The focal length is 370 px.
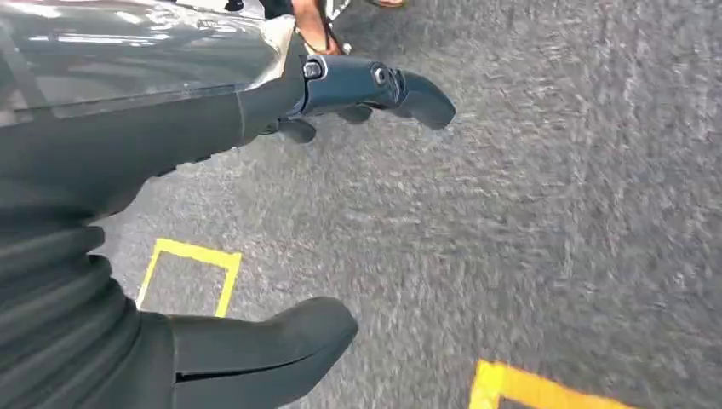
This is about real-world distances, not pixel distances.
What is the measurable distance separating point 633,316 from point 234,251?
813mm

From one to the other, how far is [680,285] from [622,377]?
0.132m

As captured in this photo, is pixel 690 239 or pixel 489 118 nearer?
pixel 690 239

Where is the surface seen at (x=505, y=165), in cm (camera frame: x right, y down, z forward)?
(22.7, -6.7, 60.0)

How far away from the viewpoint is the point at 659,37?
0.522 meters

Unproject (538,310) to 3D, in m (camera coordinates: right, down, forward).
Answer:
(0.242, 0.147, 0.512)

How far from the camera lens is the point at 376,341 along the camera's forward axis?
0.641 meters

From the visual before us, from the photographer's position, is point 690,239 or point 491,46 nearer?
point 690,239

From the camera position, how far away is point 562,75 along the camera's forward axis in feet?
1.924

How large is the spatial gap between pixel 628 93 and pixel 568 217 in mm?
202

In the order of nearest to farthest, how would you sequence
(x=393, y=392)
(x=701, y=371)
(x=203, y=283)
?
(x=701, y=371), (x=393, y=392), (x=203, y=283)

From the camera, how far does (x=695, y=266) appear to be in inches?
17.08

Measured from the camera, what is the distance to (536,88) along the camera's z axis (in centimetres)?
60.5

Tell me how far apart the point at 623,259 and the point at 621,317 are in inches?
2.93

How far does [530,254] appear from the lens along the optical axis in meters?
0.539

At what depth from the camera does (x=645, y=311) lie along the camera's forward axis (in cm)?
44.8

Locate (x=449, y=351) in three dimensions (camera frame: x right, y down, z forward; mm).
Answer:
(129, 225, 565)

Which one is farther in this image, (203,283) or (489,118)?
(203,283)

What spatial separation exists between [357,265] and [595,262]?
1.308 feet

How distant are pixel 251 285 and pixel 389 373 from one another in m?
0.401

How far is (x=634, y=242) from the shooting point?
1.551ft

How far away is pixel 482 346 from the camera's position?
1.770 feet

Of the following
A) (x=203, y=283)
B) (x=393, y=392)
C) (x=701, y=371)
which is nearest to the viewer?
(x=701, y=371)
